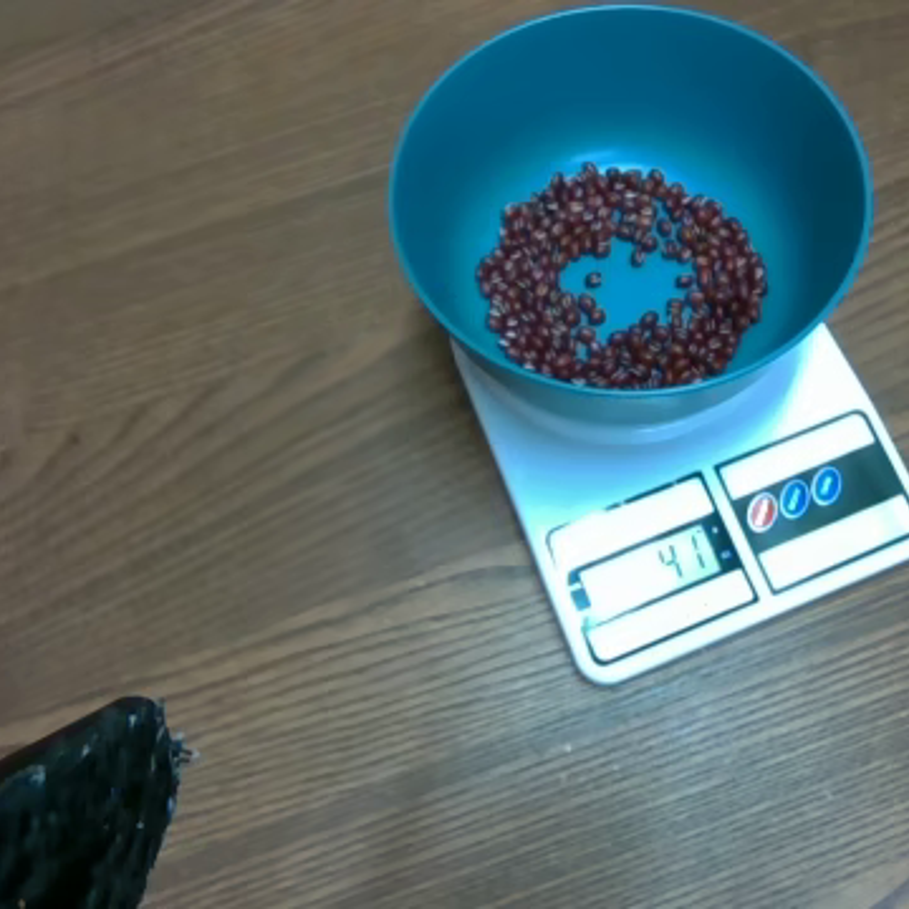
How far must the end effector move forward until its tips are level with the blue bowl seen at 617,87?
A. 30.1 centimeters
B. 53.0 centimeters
A
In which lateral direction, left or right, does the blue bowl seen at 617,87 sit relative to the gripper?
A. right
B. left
A
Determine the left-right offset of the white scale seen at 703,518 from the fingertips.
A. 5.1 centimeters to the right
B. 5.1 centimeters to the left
A
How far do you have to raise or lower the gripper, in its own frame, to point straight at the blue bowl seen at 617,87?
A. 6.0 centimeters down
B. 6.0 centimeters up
B
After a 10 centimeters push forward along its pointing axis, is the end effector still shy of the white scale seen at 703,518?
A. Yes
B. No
A
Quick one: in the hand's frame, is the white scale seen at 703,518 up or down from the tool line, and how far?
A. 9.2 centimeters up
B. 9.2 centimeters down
B
